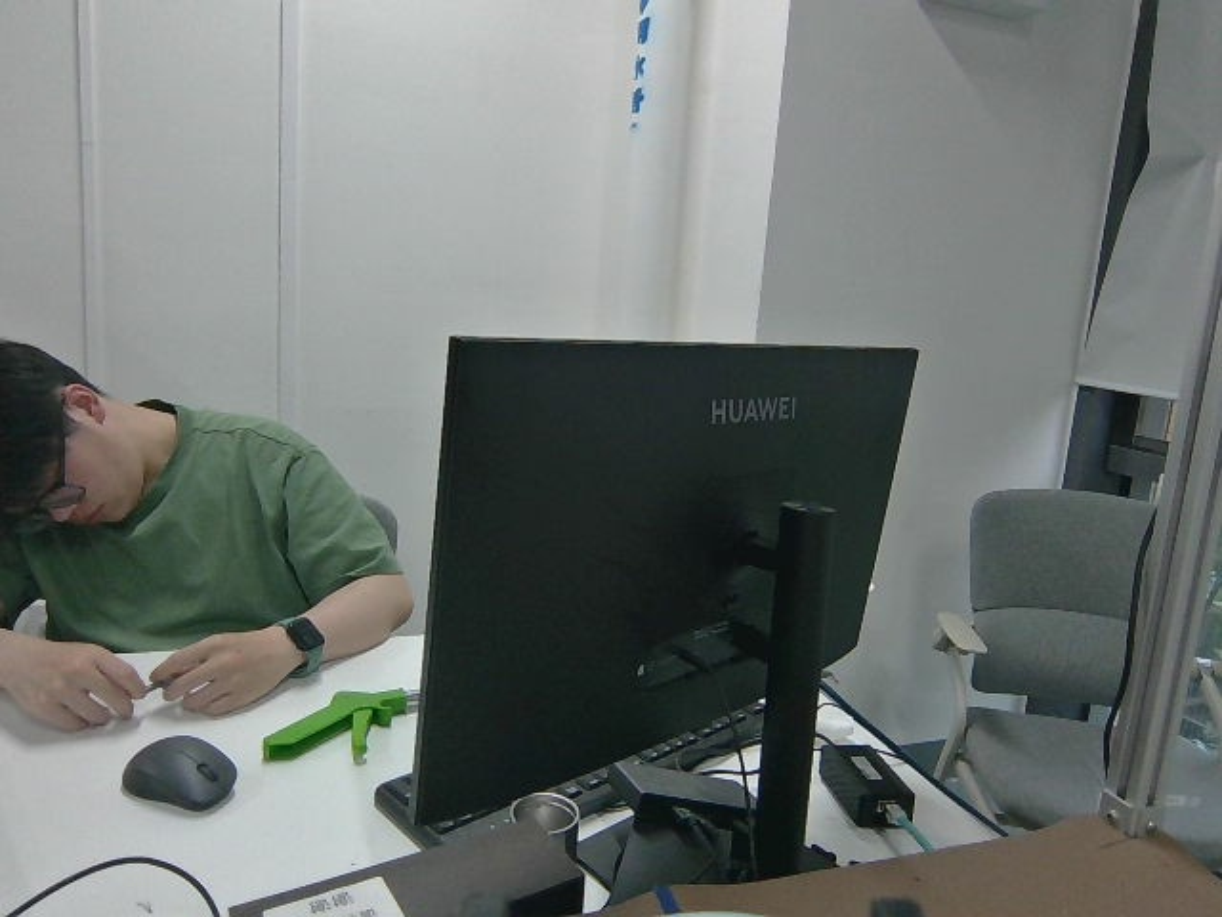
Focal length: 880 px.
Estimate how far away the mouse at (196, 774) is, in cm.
81.3
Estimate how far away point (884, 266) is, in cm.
195.7
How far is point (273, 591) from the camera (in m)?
1.213
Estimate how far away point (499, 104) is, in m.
2.273
